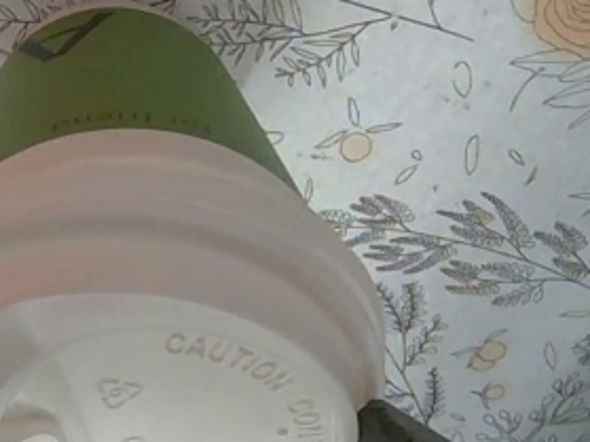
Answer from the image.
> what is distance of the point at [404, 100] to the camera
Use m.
0.269 meters
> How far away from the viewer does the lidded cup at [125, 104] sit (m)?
0.164 meters
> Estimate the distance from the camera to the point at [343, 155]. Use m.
0.275 meters
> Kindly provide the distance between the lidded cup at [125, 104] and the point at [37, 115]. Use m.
0.017 meters
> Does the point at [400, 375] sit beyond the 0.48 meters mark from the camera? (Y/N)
N
